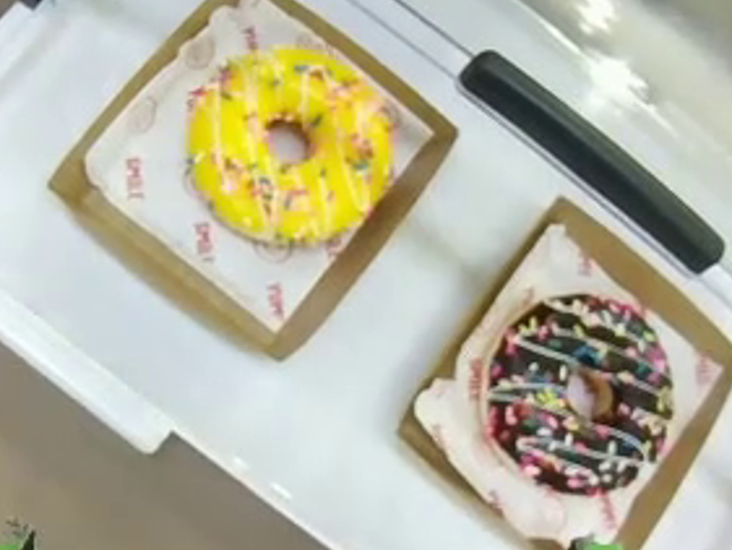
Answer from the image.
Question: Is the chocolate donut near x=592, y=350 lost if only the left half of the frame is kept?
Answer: yes

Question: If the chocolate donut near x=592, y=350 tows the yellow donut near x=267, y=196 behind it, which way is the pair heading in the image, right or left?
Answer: right

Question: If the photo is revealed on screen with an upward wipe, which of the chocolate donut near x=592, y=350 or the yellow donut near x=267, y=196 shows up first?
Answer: the chocolate donut

